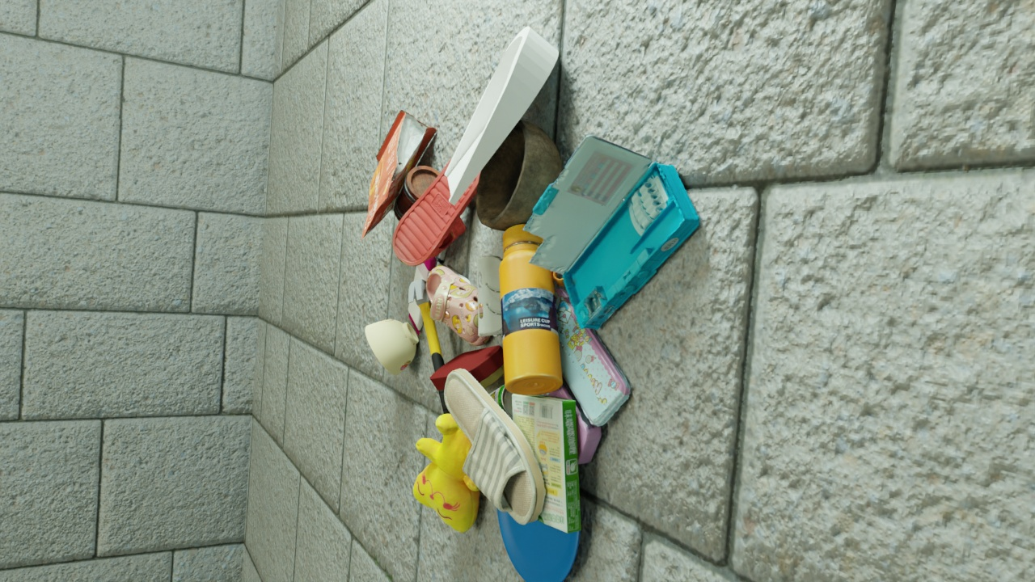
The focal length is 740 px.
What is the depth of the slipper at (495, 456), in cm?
105.8
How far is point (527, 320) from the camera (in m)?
0.979
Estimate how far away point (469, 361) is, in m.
1.196
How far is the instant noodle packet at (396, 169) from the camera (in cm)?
145.7
